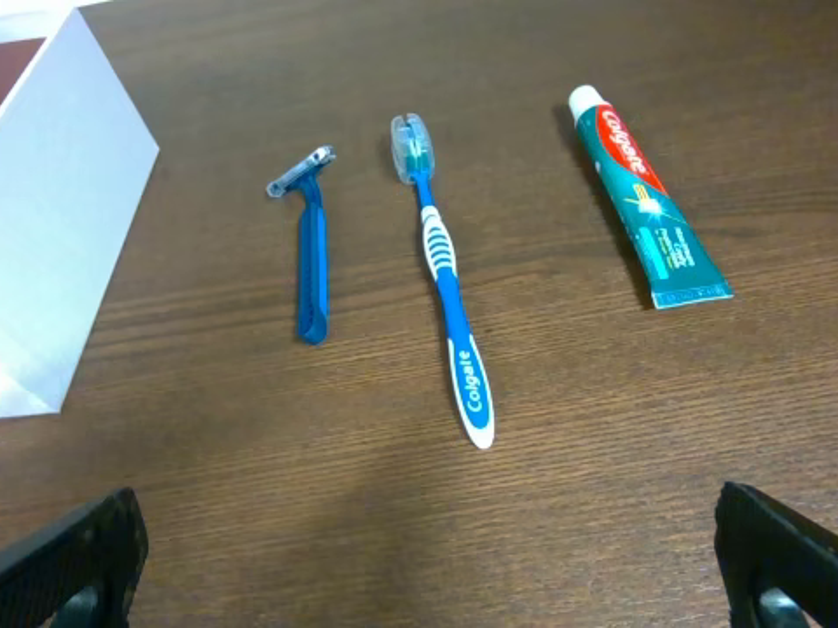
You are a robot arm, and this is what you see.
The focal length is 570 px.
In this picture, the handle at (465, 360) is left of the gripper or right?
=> right
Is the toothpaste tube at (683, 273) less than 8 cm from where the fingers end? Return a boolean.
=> False
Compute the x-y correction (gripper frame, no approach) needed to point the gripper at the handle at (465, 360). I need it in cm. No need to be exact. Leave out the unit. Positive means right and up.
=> [2, -4]
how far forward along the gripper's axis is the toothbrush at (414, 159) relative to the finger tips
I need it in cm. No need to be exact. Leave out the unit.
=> 24
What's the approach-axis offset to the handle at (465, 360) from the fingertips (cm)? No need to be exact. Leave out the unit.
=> 13
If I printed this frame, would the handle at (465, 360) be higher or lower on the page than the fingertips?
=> Higher
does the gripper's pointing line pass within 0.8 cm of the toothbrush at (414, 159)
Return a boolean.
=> False
